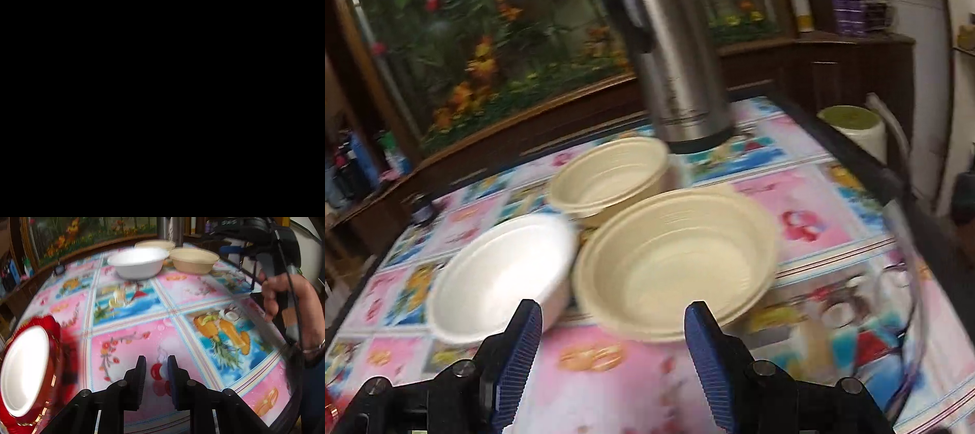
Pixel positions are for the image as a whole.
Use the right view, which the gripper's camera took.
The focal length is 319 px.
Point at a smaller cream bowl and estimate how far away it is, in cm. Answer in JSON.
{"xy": [609, 182], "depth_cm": 40.7}
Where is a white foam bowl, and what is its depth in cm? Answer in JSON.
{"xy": [504, 277], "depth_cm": 30.4}
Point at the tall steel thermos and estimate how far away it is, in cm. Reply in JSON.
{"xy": [669, 39], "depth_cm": 33.3}
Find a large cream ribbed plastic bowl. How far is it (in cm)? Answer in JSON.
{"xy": [677, 267], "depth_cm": 26.2}
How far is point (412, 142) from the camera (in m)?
1.332
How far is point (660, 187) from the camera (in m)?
0.318
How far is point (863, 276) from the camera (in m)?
0.179
